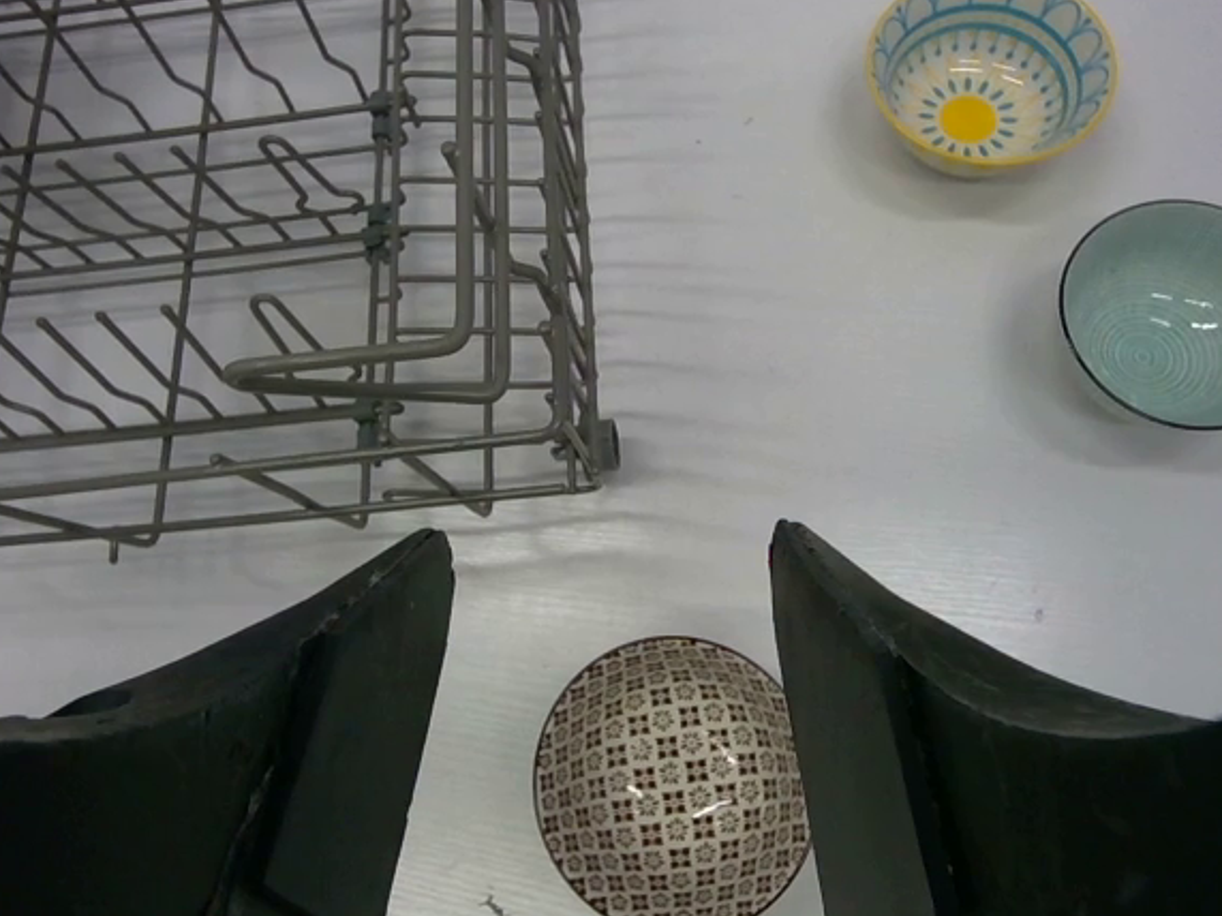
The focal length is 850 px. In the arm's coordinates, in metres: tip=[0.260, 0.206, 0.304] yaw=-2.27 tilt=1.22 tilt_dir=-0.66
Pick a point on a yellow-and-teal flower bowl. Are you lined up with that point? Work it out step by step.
Yellow-and-teal flower bowl: pixel (989, 65)
Spot straight below the gripper: (692, 661)
Offset right in the picture ≈ 0.175 m
Offset up in the picture ≈ 0.320 m
Picture right, in the arm's axes = (cos(yaw), sin(yaw)) = (cos(-2.27), sin(-2.27)) = (-0.644, -0.765)
Picture up, in the arm's axes = (-sin(yaw), cos(yaw)) = (0.765, -0.644)
Move = offset right × picture right + offset up × picture up = 0.175 × (-0.644, -0.765) + 0.320 × (0.765, -0.644) = (0.132, -0.340) m
New position = tip + move = (0.260, 0.206) + (0.132, -0.340) = (0.392, -0.134) m
Distance to move = √(0.132² + (-0.340)²) = 0.365 m
Lined up (within 0.02 m)? 0.365 ≥ 0.02, so no
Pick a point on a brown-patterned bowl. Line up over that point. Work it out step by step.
Brown-patterned bowl: pixel (670, 814)
Spot straight below the gripper: (692, 661)
Offset right in the picture ≈ -0.014 m
Offset up in the picture ≈ -0.064 m
Picture right, in the arm's axes = (cos(yaw), sin(yaw)) = (cos(-2.27), sin(-2.27)) = (-0.644, -0.765)
Picture up, in the arm's axes = (-sin(yaw), cos(yaw)) = (0.765, -0.644)
Move = offset right × picture right + offset up × picture up = -0.014 × (-0.644, -0.765) + (-0.064) × (0.765, -0.644) = (-0.040, 0.052) m
New position = tip + move = (0.260, 0.206) + (-0.040, 0.052) = (0.220, 0.258) m
Distance to move = √((-0.040)² + 0.052²) = 0.066 m
Already lined up (within 0.02 m)? 0.066 ≥ 0.02, so no
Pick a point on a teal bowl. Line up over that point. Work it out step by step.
Teal bowl: pixel (1188, 311)
Spot straight below the gripper: (692, 661)
Offset right in the picture ≈ 0.247 m
Offset up in the picture ≈ 0.162 m
Picture right, in the arm's axes = (cos(yaw), sin(yaw)) = (cos(-2.27), sin(-2.27)) = (-0.644, -0.765)
Picture up, in the arm's axes = (-sin(yaw), cos(yaw)) = (0.765, -0.644)
Move = offset right × picture right + offset up × picture up = 0.247 × (-0.644, -0.765) + 0.162 × (0.765, -0.644) = (-0.035, -0.293) m
New position = tip + move = (0.260, 0.206) + (-0.035, -0.293) = (0.225, -0.087) m
Distance to move = √((-0.035)² + (-0.293)²) = 0.295 m
Already lined up (within 0.02 m)? 0.295 ≥ 0.02, so no
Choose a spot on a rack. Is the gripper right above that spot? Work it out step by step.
Rack: pixel (272, 257)
Spot straight below the gripper: (692, 661)
Offset right in the picture ≈ -0.227 m
Offset up in the picture ≈ 0.222 m
Picture right, in the arm's axes = (cos(yaw), sin(yaw)) = (cos(-2.27), sin(-2.27)) = (-0.644, -0.765)
Picture up, in the arm's axes = (-sin(yaw), cos(yaw)) = (0.765, -0.644)
Move = offset right × picture right + offset up × picture up = -0.227 × (-0.644, -0.765) + 0.222 × (0.765, -0.644) = (0.316, 0.031) m
New position = tip + move = (0.260, 0.206) + (0.316, 0.031) = (0.576, 0.237) m
Distance to move = √(0.316² + 0.031²) = 0.318 m
Lined up (within 0.02 m)? 0.318 ≥ 0.02, so no
